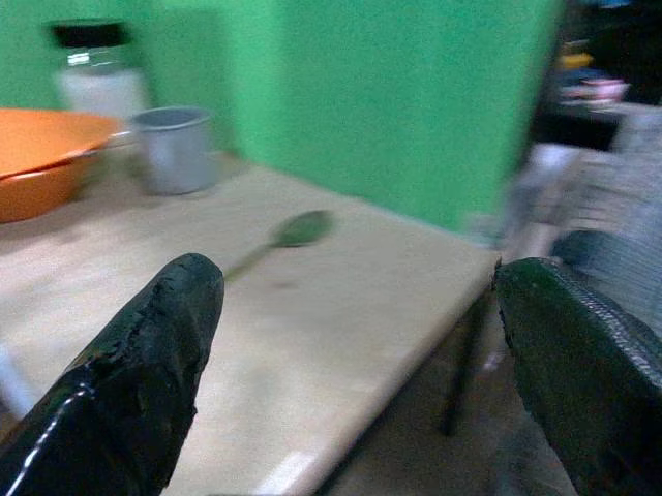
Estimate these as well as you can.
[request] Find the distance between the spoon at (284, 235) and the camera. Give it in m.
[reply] 0.372
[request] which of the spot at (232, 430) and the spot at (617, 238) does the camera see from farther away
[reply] spot at (617, 238)
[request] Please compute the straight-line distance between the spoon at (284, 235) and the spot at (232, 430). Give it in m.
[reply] 0.188
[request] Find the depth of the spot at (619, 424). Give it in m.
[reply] 0.062
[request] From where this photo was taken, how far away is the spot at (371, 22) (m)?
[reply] 0.343
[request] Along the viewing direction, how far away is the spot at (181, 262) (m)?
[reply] 0.091
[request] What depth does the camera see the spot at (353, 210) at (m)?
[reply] 0.413
